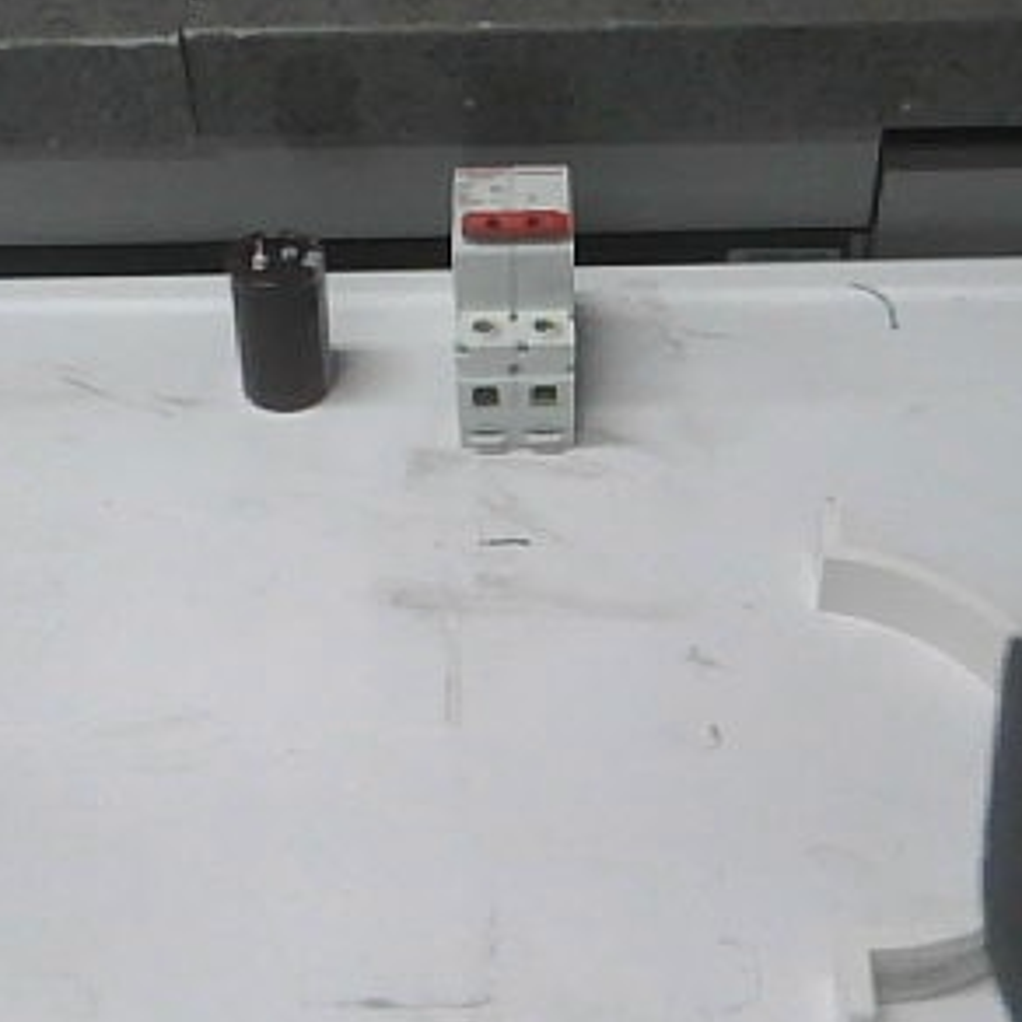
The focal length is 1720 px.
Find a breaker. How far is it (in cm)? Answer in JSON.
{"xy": [509, 218], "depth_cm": 49.7}
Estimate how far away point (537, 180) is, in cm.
51.9
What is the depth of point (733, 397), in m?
0.539
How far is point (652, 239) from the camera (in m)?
0.601
